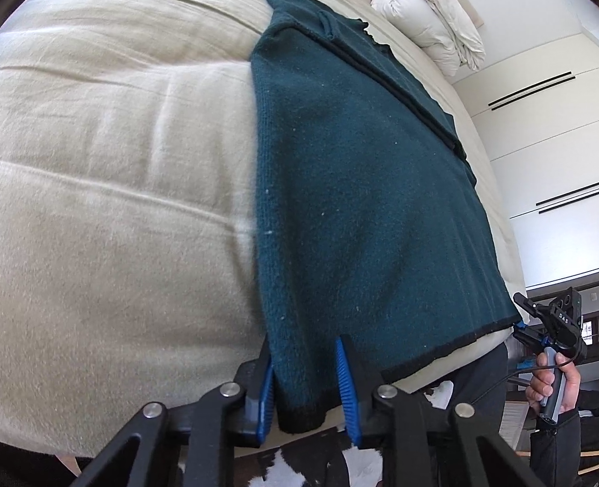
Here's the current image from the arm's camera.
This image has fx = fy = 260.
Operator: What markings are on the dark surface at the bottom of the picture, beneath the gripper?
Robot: Black and white patches
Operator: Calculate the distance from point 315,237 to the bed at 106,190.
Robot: Around 10.0cm.
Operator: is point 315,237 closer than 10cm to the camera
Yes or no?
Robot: No.
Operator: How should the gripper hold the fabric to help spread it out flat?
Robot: Pinch its corner and pull gently
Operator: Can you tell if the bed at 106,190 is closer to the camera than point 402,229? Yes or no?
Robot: Yes.
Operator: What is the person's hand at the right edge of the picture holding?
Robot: A handheld gripper
